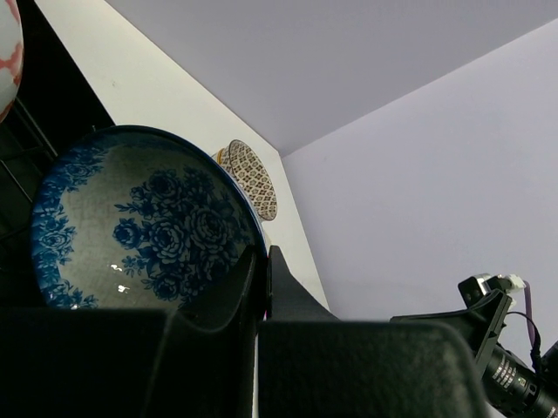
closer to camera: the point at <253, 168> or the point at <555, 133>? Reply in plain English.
I'd say the point at <253, 168>.
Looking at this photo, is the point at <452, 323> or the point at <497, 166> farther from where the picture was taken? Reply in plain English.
It would be the point at <497, 166>.
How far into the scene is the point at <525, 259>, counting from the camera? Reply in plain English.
Looks like 0.649 m.
